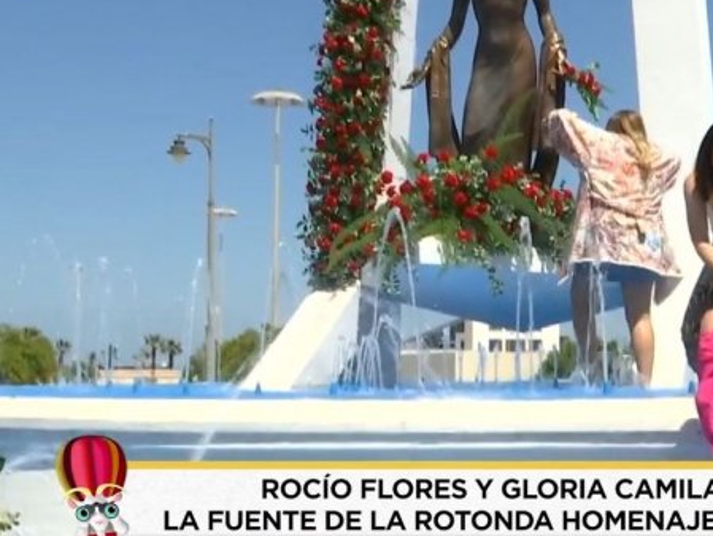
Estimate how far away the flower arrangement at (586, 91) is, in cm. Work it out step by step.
Opposite edges: (564, 59), (603, 108)
Actual span: about 34.7 cm
Span in pixels = sqrt((603 - 564)^2 + (108 - 59)^2) = 63 px
Focal length: about 1220 px
Depth = focal length * actual span / span in pixels = 1220 * 34.7 / 63 = 672.0 cm
